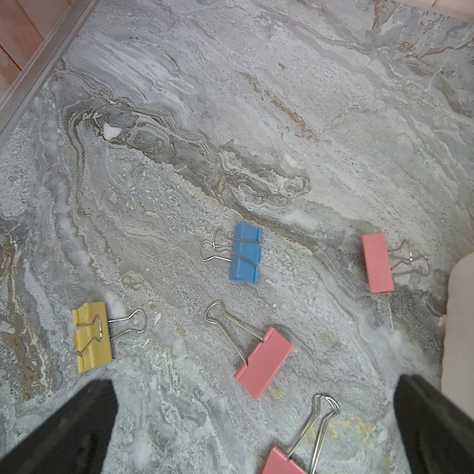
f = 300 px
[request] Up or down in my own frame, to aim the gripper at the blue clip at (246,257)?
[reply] down
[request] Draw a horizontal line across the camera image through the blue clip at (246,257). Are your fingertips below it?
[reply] yes
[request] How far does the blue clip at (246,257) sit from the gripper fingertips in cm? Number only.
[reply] 18.1
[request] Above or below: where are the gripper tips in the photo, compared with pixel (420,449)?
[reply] above
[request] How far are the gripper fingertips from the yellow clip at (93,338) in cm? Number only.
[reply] 20.7
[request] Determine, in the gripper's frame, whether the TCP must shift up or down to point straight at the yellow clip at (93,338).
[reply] down
